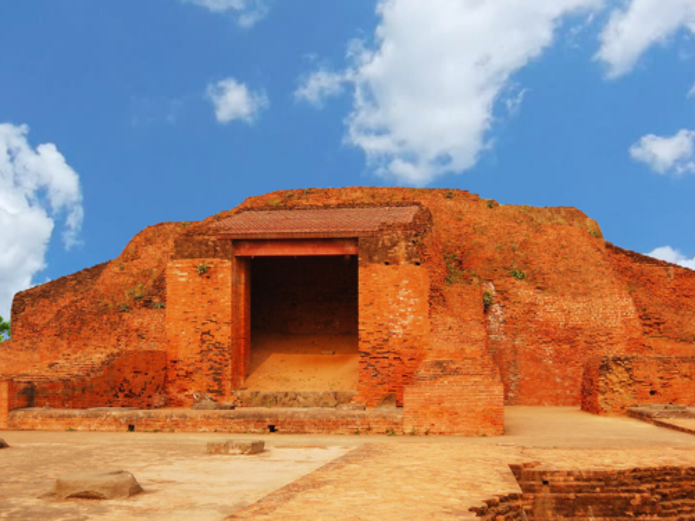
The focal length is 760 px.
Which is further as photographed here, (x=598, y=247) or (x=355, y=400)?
(x=598, y=247)

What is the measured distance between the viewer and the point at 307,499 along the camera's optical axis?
5803 mm

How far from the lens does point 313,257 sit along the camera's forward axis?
22.0m

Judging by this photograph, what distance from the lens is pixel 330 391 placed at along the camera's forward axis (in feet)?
52.6

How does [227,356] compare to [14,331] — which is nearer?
[227,356]

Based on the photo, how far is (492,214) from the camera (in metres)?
25.0

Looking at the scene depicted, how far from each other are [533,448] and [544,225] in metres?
15.3

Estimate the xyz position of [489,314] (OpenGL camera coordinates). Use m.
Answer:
(3.73, -1.42, -19.93)

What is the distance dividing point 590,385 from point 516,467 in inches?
383

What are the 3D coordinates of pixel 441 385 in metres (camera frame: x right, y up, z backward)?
(1.49, -1.98, -12.08)

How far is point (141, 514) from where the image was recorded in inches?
228

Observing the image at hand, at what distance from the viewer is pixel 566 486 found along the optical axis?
24.7ft

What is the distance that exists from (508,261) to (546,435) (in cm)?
1046

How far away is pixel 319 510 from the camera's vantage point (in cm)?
536

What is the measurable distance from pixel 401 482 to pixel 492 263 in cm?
1583

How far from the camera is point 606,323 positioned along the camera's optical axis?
19.9m

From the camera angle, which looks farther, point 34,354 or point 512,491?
point 34,354

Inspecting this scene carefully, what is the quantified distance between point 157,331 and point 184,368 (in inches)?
134

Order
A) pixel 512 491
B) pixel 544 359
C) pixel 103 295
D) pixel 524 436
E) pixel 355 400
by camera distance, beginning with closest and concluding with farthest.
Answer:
pixel 512 491 → pixel 524 436 → pixel 355 400 → pixel 544 359 → pixel 103 295

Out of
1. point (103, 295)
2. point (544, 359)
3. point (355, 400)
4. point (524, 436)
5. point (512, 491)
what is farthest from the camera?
point (103, 295)

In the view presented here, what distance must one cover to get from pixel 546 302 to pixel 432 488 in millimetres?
14520

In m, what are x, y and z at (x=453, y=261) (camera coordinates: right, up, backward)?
(3.06, -0.04, -21.96)

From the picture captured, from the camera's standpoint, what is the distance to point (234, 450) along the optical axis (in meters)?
9.27
